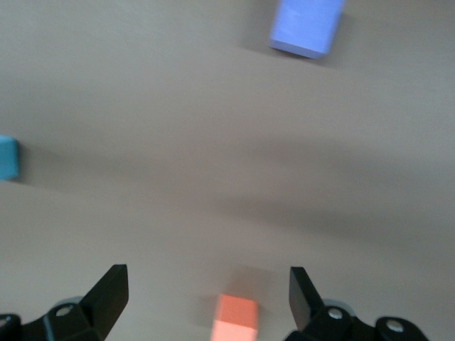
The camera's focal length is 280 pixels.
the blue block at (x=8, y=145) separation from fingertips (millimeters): 414
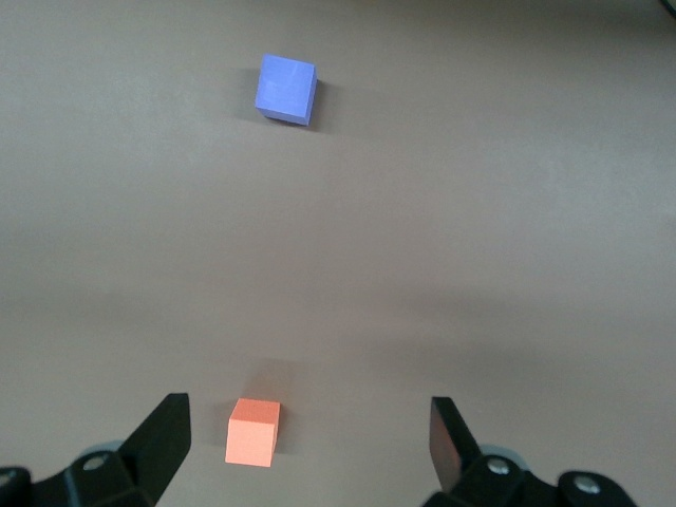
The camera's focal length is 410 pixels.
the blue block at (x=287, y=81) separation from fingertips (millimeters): 399
